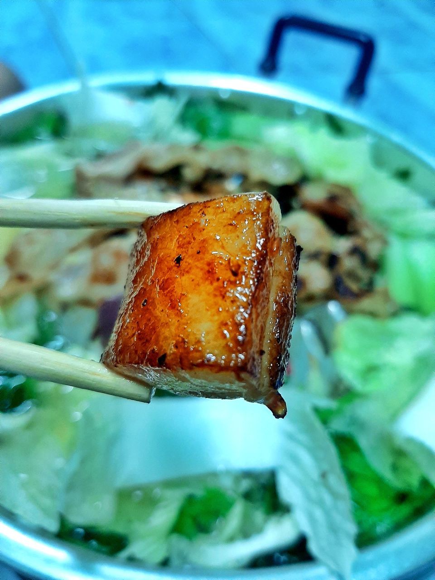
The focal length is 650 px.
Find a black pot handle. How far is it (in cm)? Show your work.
Location: (329, 32)
Edges: (271, 34), (371, 61)
Size in pixels = √((371 − 271)² + (61 − 34)²) = 104 px
Real size ≈ 6.5 cm
Distance = focal length × real size ÷ size in pixels = 650 × 6.5 ÷ 104 = 40.6 cm
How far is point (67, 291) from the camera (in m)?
0.348
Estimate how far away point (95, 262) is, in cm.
35.2
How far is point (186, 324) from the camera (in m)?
0.219
